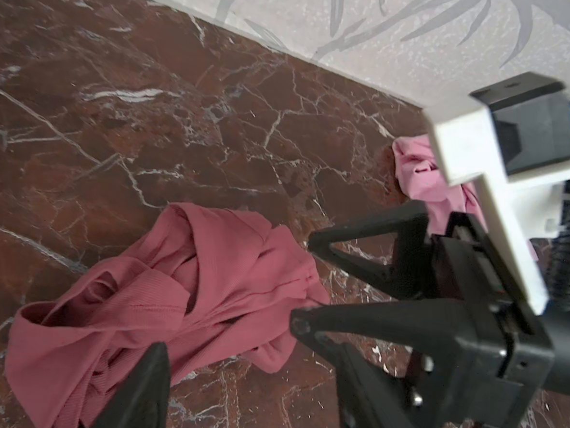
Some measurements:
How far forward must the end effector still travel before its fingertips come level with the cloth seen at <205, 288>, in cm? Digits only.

17.8

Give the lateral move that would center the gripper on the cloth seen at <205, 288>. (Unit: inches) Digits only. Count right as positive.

-1.8

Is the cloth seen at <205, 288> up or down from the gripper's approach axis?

down

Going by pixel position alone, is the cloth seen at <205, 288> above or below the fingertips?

above

